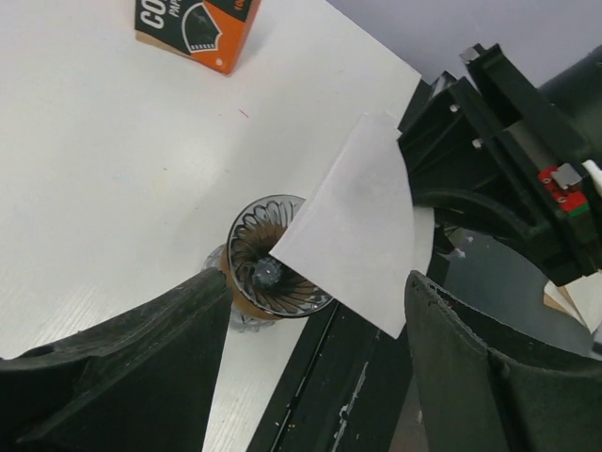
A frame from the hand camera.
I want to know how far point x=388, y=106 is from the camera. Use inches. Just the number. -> 26.9
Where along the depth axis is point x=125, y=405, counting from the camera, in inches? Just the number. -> 3.0
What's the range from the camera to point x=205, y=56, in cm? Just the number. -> 56.1
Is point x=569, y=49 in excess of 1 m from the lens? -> No.
